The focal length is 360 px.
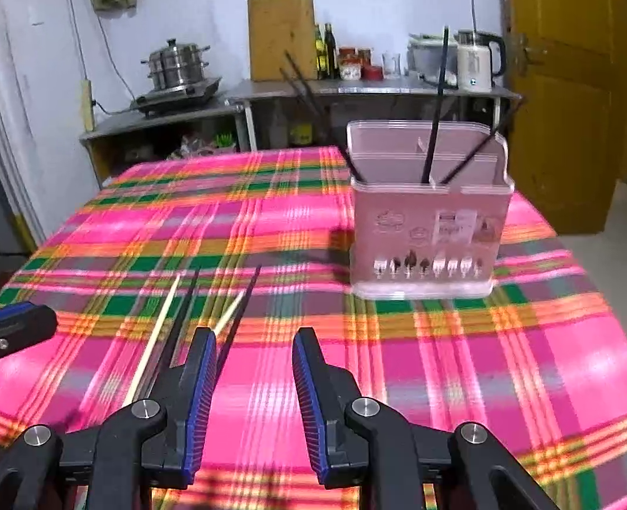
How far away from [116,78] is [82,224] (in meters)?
1.38

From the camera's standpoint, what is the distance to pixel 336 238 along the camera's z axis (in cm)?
42.8

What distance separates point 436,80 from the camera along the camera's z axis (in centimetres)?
136.7

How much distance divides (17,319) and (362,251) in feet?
0.89

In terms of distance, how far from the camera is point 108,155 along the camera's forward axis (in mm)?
1436

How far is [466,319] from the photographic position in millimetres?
308

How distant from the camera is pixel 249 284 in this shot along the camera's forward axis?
36.6 cm

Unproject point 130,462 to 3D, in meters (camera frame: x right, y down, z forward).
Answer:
(-0.035, 0.042, 0.057)

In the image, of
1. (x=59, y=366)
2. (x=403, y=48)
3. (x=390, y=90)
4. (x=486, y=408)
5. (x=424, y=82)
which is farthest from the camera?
(x=403, y=48)

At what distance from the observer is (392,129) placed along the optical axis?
0.35 meters

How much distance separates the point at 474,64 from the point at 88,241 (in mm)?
1376

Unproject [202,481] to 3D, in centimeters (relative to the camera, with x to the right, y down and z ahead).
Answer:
(-6.6, 15.0, 19.6)

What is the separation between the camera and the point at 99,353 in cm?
28.8

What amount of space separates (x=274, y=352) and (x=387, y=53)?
65.96 inches

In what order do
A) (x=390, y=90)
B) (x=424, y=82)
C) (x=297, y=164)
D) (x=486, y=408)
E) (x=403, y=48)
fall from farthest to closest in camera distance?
(x=403, y=48)
(x=424, y=82)
(x=390, y=90)
(x=297, y=164)
(x=486, y=408)

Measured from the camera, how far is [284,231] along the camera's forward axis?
449 mm

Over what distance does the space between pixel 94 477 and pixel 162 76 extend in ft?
5.26

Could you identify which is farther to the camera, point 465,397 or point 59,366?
point 59,366

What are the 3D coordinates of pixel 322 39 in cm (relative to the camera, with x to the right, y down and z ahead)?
(7.9, -100.1, 148.3)

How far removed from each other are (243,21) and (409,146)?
155.4 cm

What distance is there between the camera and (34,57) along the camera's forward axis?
91.7cm

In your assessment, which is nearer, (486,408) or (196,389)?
(196,389)

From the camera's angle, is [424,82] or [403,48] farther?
[403,48]
